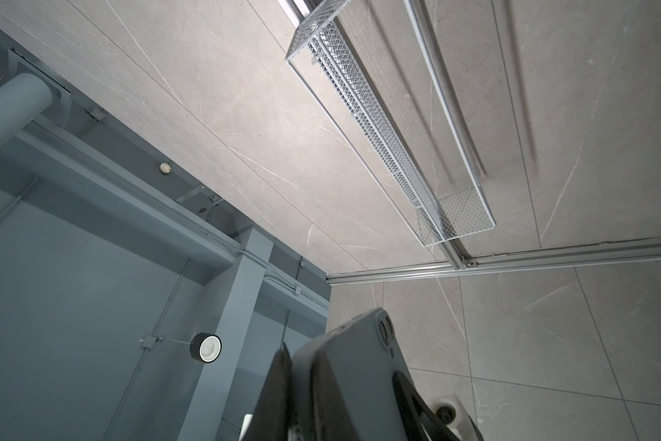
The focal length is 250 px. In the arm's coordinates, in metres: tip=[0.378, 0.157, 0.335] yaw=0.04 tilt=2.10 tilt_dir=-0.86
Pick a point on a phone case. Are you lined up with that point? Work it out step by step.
Phone case: at (345, 366)
Where the gripper would land if lowered straight down: (300, 362)
Gap right in the picture ≈ 0.033 m
Gap up in the picture ≈ 0.008 m
Picture right, in the arm's axes = (cos(yaw), sin(yaw)) = (cos(0.04), sin(0.04)) = (0.999, 0.040)
Picture up, in the arm's axes = (-sin(yaw), cos(yaw)) = (-0.040, 0.999)
Move = gap right * picture right + gap up * picture up = 0.033 * (0.999, 0.040) + 0.008 * (-0.040, 0.999) = (0.033, 0.009) m
Goal = tip + move = (0.378, 0.157) + (0.033, 0.009) = (0.411, 0.166) m
Distance to move = sqrt(0.033^2 + 0.009^2) = 0.034 m
Lined up (within 0.02 m)? 0.034 >= 0.02, so no
